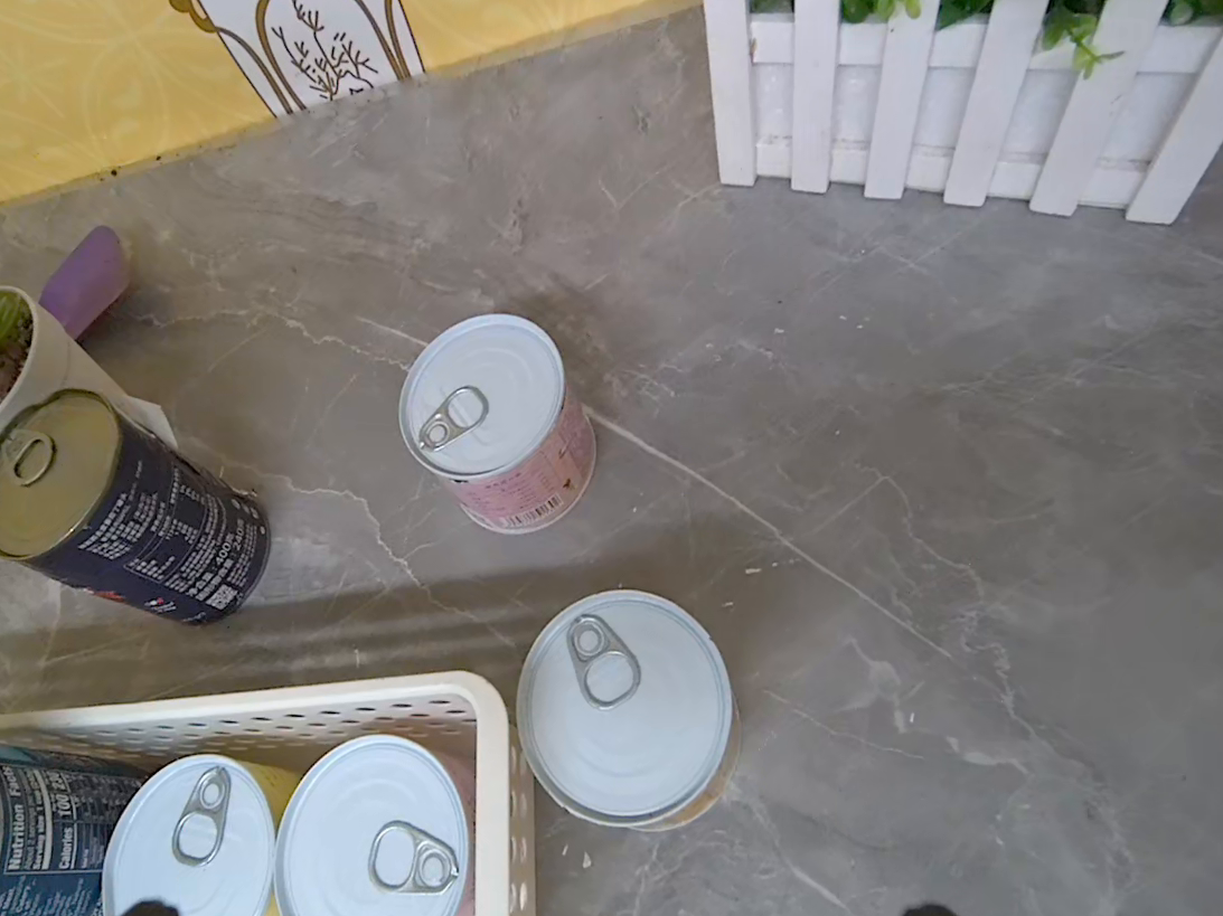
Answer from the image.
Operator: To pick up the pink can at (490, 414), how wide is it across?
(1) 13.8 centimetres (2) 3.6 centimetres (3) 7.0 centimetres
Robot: (3) 7.0 centimetres
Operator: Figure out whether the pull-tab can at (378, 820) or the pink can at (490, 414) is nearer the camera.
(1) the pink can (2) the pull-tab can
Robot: (2) the pull-tab can
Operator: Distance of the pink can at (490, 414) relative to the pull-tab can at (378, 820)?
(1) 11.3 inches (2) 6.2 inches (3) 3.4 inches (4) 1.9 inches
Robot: (2) 6.2 inches
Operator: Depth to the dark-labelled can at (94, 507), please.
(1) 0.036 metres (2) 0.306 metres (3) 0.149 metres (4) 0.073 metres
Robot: (2) 0.306 metres
